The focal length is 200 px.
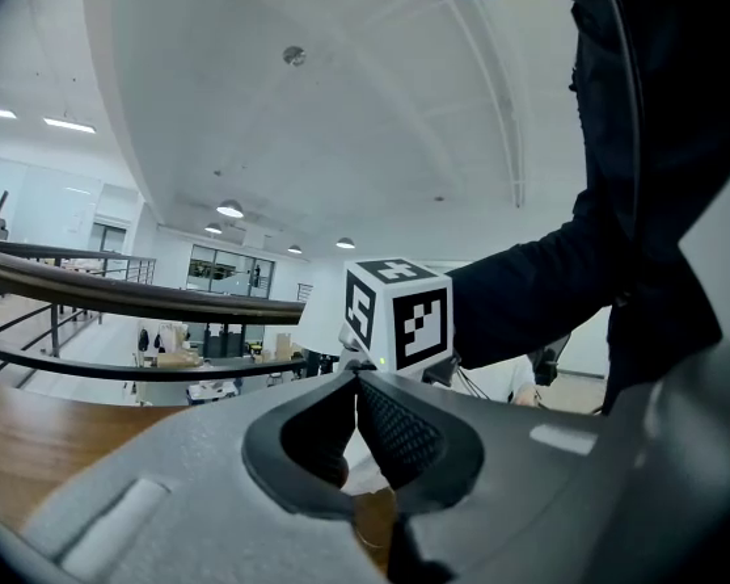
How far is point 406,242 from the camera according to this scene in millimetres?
5551

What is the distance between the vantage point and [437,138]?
8.332 ft

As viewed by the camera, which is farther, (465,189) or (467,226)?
(467,226)

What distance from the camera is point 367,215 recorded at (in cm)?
591.0

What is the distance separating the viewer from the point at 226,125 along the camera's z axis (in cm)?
226.5

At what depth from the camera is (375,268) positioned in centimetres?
16.9

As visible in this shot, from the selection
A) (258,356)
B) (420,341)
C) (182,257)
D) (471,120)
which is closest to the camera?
(420,341)

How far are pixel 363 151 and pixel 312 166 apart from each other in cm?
122.8

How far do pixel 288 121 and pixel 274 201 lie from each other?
3177 millimetres

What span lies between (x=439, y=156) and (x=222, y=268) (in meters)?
7.646

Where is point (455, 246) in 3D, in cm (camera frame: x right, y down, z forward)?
(237.3, -118.0, 483.8)

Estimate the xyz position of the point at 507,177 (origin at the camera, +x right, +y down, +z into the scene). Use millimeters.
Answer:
(2797, -2165, 3008)

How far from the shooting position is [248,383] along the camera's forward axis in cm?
580.4

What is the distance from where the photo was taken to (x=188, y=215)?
4.745m

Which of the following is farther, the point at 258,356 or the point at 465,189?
the point at 258,356

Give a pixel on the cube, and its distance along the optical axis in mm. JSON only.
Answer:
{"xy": [396, 314], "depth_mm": 137}

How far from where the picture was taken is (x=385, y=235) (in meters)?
5.866

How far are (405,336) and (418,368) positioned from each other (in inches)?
1.21
